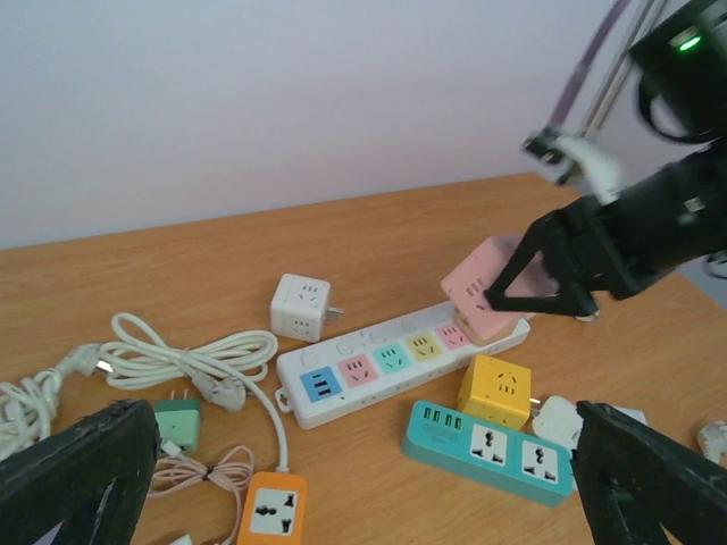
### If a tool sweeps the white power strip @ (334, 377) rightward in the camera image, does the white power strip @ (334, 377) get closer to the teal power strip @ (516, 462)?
yes

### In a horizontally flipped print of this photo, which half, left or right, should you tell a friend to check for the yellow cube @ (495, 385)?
left

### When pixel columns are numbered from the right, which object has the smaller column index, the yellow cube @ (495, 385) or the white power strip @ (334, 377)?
the yellow cube

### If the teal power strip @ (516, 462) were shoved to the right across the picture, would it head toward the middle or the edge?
the edge

